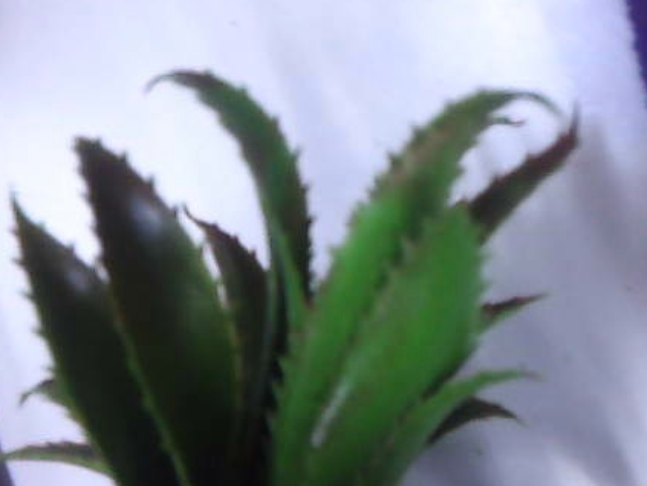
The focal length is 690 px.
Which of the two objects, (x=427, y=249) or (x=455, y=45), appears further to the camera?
(x=455, y=45)

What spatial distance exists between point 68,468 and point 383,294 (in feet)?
0.543

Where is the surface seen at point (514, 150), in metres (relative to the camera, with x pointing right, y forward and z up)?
(0.032, 0.117, 0.016)

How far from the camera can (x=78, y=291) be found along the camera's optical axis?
0.077 meters

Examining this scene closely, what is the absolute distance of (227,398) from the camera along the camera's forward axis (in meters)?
0.079

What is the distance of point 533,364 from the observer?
0.123m

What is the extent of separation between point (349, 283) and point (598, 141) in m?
0.059

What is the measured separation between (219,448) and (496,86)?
0.075 metres

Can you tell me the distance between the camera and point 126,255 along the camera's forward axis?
0.077m

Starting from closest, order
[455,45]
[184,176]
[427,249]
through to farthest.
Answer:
[427,249], [455,45], [184,176]

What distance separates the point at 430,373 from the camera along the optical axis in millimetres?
75

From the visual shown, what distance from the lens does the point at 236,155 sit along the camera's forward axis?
0.490 ft

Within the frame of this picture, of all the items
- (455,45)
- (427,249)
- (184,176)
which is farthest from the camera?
(184,176)

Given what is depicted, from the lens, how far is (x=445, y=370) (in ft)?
0.253

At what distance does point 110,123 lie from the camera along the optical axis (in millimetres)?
168

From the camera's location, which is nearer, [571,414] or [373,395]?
[373,395]

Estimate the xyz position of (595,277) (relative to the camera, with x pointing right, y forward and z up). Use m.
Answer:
(0.045, 0.115, -0.006)

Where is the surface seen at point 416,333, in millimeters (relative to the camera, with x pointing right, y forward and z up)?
(10, 73, -10)

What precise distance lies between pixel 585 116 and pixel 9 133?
147 mm

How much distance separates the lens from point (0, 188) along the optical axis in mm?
195

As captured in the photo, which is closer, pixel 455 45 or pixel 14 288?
pixel 455 45

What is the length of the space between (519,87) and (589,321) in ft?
0.134

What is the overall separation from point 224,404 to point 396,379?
0.020 m
